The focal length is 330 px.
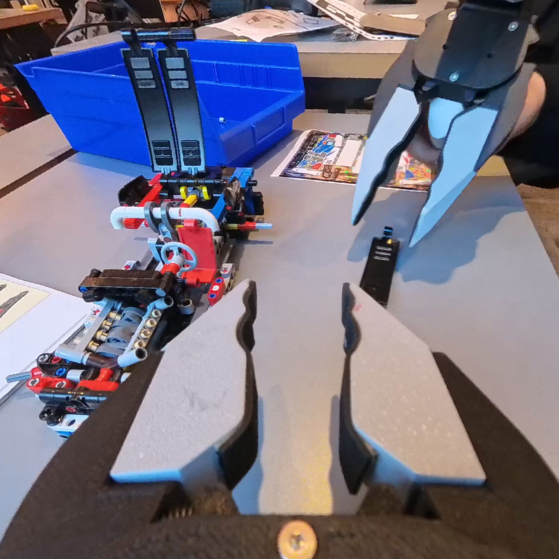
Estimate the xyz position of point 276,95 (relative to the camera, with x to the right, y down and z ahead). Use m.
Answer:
(0.002, -0.262, 0.514)

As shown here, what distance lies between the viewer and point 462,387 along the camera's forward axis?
0.076 meters

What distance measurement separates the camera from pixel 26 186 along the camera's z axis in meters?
0.442

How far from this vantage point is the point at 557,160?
12.17 inches

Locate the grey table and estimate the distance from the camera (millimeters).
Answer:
(480,347), 204 millimeters

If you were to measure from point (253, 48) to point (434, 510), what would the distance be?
578 mm

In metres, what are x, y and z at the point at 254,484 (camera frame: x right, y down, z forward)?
(-0.011, 0.105, 0.155)

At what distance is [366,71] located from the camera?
0.532 meters

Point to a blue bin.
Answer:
(206, 94)

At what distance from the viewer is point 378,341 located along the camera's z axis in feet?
0.307

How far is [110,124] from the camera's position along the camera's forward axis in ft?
1.452

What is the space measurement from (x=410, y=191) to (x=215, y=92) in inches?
14.36

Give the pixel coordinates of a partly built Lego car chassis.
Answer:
(164, 262)

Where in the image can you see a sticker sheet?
[333,155]

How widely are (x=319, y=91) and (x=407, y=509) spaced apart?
2.107 ft

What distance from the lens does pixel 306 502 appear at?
0.147 m

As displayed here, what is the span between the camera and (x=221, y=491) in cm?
5.6

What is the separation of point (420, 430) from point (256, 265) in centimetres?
23.3
